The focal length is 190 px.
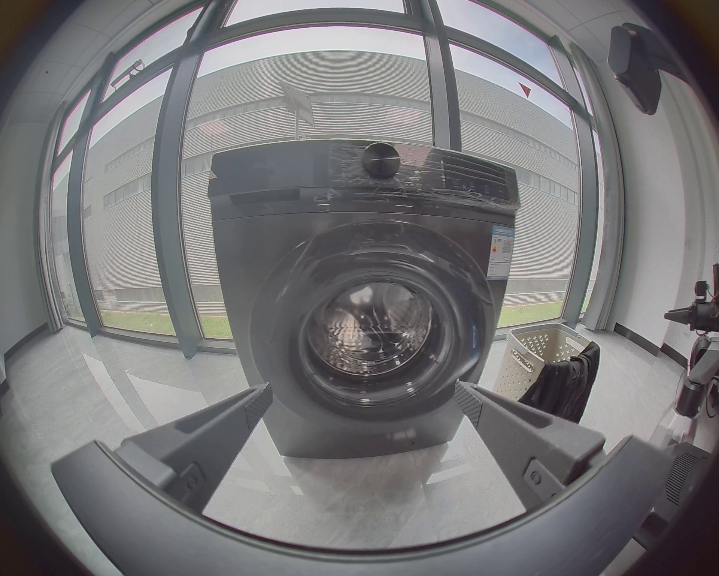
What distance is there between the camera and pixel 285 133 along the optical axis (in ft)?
2.51

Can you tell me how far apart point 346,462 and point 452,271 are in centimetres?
64.7

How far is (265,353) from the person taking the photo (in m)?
0.32

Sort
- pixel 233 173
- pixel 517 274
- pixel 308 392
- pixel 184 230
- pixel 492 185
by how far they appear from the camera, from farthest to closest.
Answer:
1. pixel 517 274
2. pixel 184 230
3. pixel 308 392
4. pixel 492 185
5. pixel 233 173

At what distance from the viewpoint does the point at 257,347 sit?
0.32 m

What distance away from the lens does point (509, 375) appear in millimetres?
567

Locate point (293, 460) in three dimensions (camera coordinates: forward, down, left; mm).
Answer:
(484, 561, 211)

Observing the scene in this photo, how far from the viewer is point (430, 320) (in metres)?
0.39

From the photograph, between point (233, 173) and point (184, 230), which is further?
point (184, 230)

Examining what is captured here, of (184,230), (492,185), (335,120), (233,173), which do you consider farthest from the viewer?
(184,230)

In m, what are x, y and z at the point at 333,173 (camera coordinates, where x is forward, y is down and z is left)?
(0.267, -0.172, 0.038)

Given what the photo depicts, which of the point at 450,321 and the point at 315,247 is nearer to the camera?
the point at 315,247

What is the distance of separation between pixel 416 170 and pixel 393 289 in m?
0.21

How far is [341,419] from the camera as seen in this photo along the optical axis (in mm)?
427

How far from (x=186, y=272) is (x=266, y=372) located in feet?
3.40

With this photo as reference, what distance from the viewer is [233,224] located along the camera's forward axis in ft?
0.92

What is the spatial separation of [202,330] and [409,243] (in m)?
1.35

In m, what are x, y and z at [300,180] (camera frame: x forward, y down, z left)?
(0.265, -0.162, 0.088)

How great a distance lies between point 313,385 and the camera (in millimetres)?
380

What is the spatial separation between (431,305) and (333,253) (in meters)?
0.22

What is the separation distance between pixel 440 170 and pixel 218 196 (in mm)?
368

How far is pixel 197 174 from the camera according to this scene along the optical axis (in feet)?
2.54

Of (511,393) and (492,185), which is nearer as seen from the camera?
(492,185)
